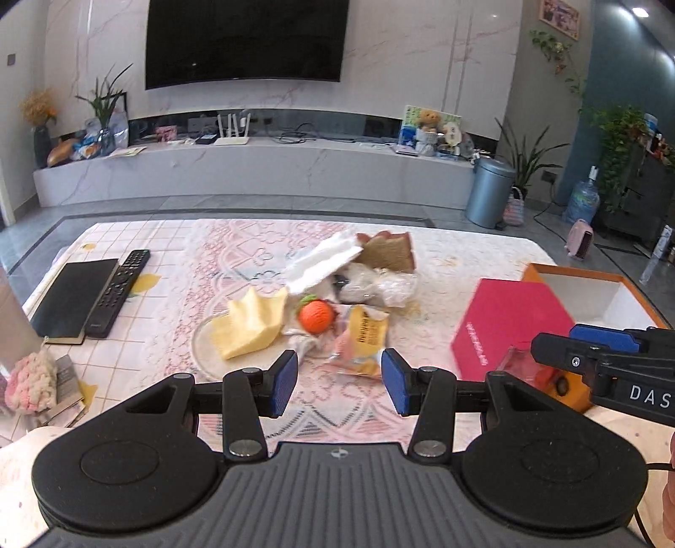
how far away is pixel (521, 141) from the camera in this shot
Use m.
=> Estimated at 1.881 m.
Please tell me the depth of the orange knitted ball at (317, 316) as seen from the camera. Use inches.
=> That's 15.7 in.
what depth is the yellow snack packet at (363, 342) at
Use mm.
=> About 369 mm.
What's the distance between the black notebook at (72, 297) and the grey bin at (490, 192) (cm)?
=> 190.7 cm
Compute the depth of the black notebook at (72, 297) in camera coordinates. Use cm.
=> 38.7 cm from the camera.
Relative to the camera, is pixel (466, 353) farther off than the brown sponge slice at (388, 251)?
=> no
